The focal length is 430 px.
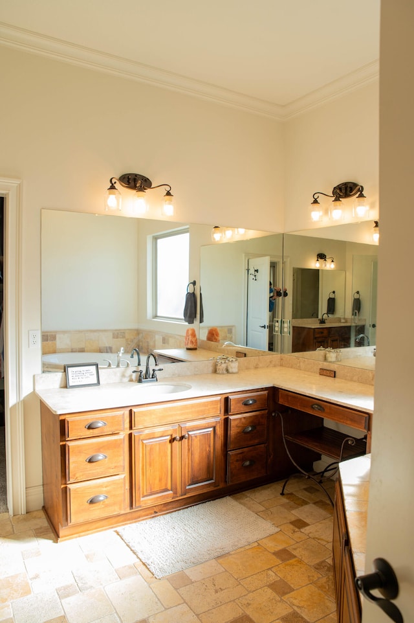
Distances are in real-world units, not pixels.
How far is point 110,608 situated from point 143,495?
0.75m

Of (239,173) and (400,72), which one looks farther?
(239,173)

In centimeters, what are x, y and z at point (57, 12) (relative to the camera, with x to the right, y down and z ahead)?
(-87, -174, 249)

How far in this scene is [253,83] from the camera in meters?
3.34

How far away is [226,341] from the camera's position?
3717 millimetres

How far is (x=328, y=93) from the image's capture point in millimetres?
3396

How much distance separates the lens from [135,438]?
2666 mm

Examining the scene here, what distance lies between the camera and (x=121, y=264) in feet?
10.5

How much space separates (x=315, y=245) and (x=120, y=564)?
271cm

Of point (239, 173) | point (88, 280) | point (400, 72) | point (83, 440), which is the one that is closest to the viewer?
point (400, 72)

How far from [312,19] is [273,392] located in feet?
8.07

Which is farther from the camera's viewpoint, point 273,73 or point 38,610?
point 273,73

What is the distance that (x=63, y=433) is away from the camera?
2445 millimetres

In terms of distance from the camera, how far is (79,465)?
250cm

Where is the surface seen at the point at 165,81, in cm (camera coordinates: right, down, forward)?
(-32, -174, 324)

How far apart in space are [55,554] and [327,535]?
1.61m

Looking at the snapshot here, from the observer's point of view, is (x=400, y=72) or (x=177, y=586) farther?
(x=177, y=586)

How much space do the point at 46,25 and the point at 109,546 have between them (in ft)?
10.3

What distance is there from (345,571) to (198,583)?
3.61 feet

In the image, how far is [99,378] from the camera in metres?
3.06

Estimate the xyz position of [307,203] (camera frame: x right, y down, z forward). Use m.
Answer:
(0.88, -0.94, 3.72)

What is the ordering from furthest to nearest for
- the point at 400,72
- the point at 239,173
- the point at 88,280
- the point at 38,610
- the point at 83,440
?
the point at 239,173 → the point at 88,280 → the point at 83,440 → the point at 38,610 → the point at 400,72

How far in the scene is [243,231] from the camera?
376 centimetres
